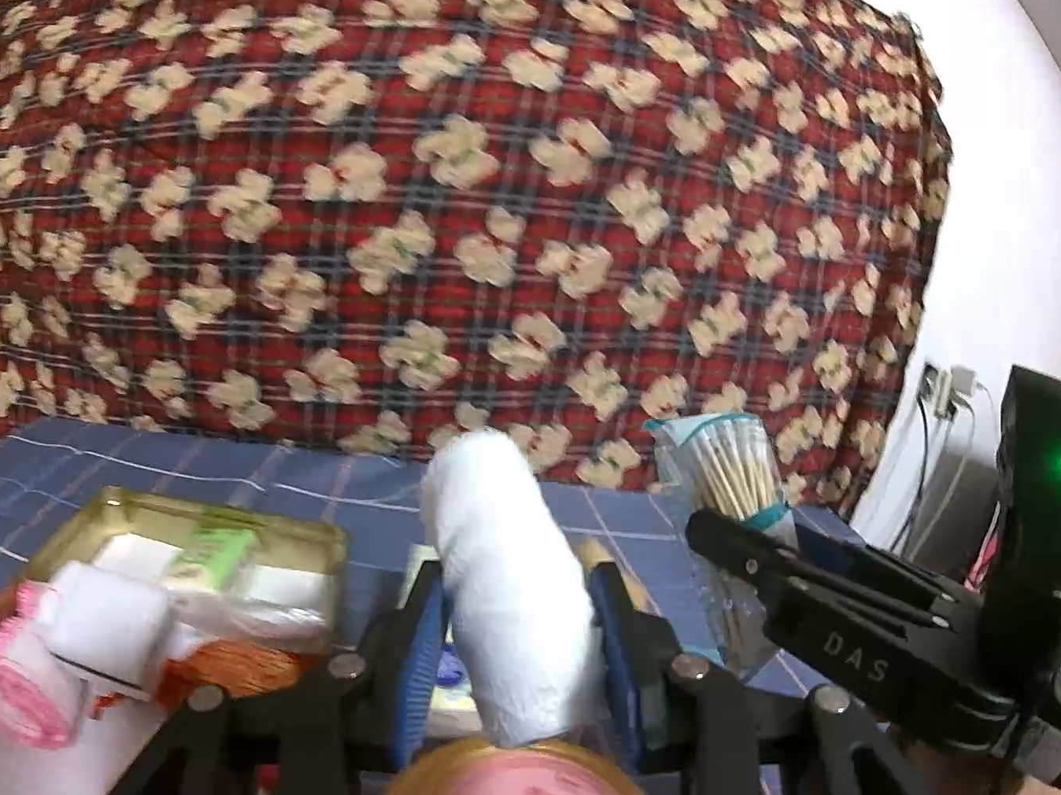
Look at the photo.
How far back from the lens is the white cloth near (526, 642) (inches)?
3.6 in
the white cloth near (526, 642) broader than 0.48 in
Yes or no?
yes
